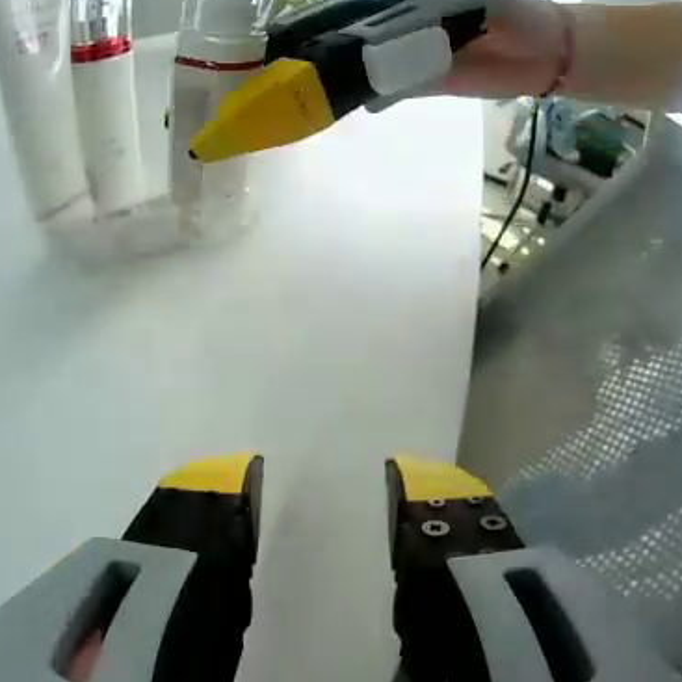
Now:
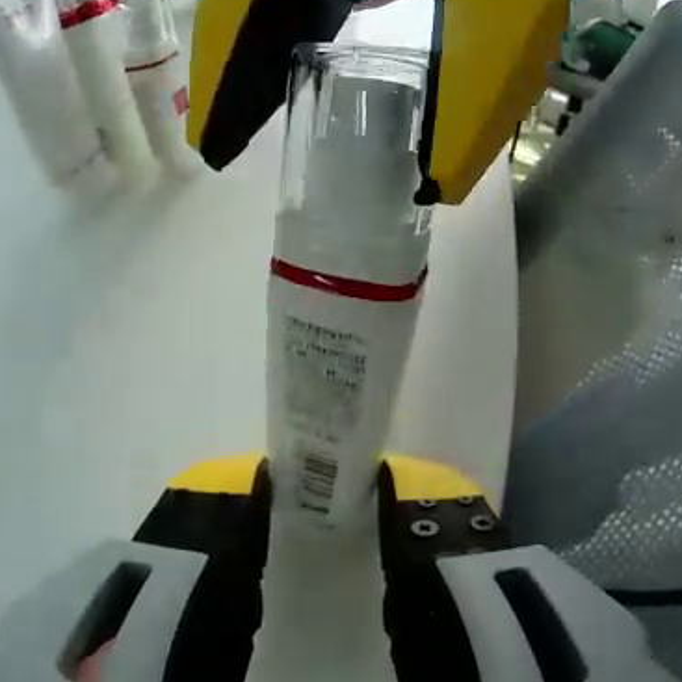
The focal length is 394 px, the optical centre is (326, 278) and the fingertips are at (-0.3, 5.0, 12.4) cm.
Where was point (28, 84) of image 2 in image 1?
[27, 114]
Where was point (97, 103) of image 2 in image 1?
[91, 145]
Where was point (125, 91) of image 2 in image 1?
[121, 139]
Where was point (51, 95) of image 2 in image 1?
[47, 129]
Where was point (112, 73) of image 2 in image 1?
[111, 118]
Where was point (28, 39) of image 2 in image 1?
[36, 69]
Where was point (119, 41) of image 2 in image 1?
[125, 86]
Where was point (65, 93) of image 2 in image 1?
[62, 130]
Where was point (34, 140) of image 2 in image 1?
[24, 168]
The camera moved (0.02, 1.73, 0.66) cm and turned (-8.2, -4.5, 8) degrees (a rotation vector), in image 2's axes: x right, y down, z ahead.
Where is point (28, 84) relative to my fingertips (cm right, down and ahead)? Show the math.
Same point in image 1: (27, 114)
Lens distortion: too large to triangulate
Depth ≈ 14.7 cm
Right of the camera ≈ -16.1 cm
Down from the camera ≈ -10.5 cm
Offset = (right, down, depth) - fingertips = (-16.1, -10.5, 14.7) - (-0.3, 5.0, 12.4) = (-15.8, -15.5, 2.3) cm
Between the fingers? no
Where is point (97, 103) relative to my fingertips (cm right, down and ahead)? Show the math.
Same point in image 1: (91, 145)
Lens distortion: too large to triangulate
Depth ≈ 20.2 cm
Right of the camera ≈ -14.6 cm
Down from the camera ≈ -11.2 cm
Offset = (right, down, depth) - fingertips = (-14.6, -11.2, 20.2) - (-0.3, 5.0, 12.4) = (-14.3, -16.2, 7.8) cm
Between the fingers? no
